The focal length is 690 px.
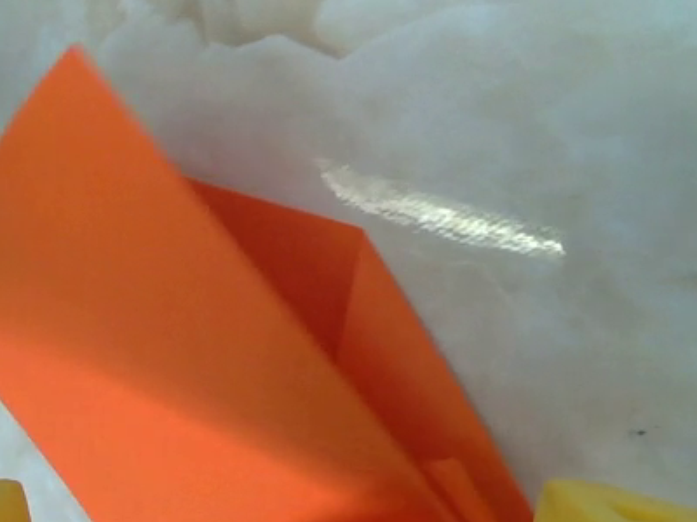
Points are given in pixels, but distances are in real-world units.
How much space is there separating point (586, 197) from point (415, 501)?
64 millimetres

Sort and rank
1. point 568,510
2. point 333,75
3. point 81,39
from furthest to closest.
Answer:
1. point 81,39
2. point 333,75
3. point 568,510

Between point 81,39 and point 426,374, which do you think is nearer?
point 426,374

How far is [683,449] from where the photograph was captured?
0.127m

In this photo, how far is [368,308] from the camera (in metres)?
0.145

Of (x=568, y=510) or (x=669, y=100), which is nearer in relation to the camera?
(x=568, y=510)

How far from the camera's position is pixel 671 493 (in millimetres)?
128

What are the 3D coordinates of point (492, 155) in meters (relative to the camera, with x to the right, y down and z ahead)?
(0.028, -0.021, 0.138)

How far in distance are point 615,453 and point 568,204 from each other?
47 millimetres

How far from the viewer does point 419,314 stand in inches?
5.63

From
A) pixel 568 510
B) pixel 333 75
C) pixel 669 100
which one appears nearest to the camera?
pixel 568 510

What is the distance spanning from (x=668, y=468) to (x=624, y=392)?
1.5cm

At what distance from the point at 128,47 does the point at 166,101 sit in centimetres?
1.9

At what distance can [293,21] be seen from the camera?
151mm

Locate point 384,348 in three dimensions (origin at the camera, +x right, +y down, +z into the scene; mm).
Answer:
(7, 18, 144)

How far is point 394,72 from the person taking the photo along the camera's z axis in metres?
0.144

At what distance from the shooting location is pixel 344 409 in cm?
12.5

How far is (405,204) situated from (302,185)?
24 millimetres

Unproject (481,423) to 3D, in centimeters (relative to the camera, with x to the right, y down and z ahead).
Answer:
(2.6, 3.2, 13.9)

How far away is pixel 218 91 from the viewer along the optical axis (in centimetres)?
15.8

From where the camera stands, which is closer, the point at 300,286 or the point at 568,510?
the point at 568,510

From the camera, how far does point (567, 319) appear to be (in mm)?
133

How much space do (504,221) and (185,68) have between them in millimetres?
83
